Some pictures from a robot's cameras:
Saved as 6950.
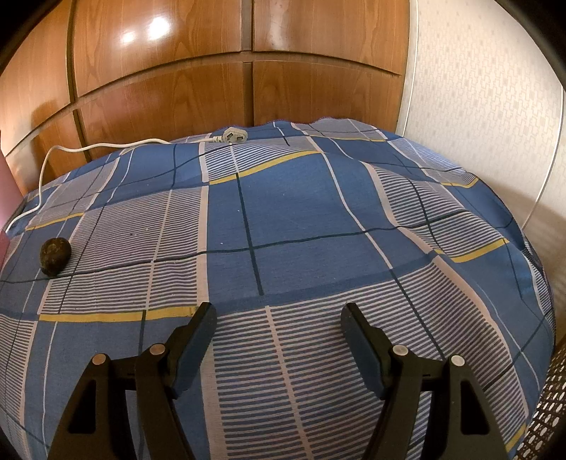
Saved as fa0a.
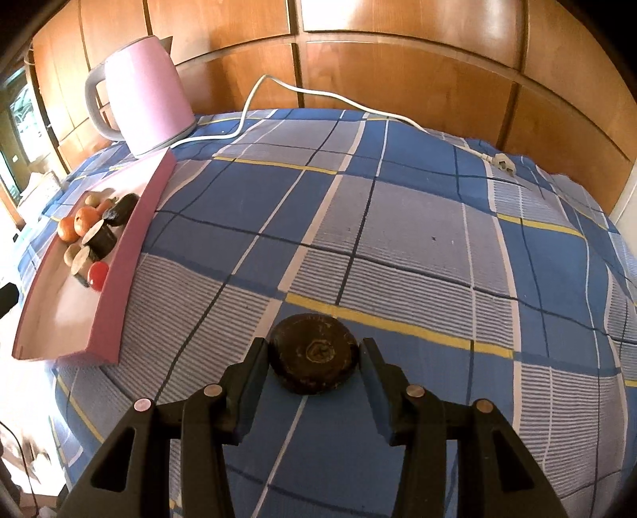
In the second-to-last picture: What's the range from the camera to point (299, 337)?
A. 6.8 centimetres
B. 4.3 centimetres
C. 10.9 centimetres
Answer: C.
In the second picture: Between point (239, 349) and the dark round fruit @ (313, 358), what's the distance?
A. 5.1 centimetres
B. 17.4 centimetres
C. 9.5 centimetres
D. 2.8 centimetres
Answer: A.
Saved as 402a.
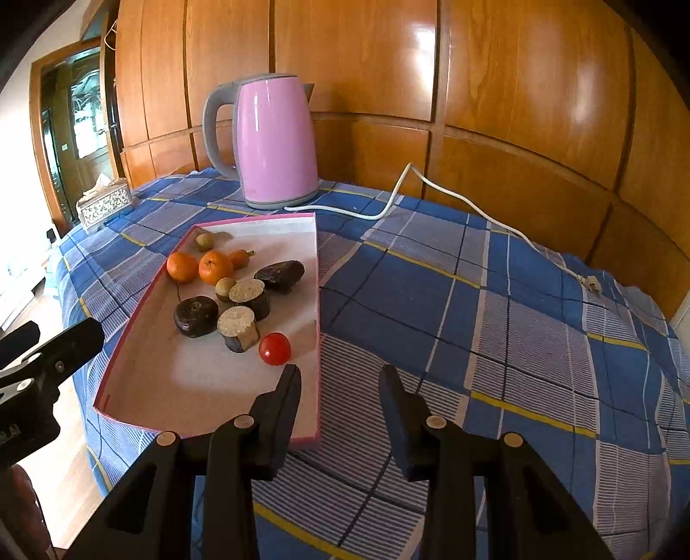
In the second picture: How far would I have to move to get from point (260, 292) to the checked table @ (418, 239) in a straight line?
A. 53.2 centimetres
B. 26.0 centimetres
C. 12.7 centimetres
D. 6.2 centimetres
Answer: C.
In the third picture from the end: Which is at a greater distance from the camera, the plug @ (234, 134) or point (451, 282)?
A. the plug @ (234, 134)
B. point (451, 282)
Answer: A.
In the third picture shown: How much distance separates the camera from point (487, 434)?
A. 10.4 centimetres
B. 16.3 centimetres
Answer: B.
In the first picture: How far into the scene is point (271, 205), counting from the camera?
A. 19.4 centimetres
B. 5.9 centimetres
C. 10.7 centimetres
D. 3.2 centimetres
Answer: A.
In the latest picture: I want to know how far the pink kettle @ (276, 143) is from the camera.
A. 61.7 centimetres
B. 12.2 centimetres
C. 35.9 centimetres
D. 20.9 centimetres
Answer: C.
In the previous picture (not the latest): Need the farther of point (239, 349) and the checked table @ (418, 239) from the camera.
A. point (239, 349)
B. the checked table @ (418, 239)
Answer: B.
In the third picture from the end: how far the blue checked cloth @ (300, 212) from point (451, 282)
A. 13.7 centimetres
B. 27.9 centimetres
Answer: A.
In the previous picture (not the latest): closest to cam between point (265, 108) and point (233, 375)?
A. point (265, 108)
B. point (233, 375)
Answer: B.
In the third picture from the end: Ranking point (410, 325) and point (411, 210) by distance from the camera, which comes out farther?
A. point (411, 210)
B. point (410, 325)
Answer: A.
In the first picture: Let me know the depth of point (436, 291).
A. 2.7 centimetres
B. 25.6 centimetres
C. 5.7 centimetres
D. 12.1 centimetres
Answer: D.
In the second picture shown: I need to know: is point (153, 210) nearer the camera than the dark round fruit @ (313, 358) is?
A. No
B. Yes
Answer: A.
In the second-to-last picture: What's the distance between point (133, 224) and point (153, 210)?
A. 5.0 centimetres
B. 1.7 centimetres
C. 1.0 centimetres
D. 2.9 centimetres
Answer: A.
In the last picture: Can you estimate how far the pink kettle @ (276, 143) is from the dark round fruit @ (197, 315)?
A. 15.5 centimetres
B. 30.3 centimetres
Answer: B.
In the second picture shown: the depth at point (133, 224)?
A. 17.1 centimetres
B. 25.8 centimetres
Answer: A.
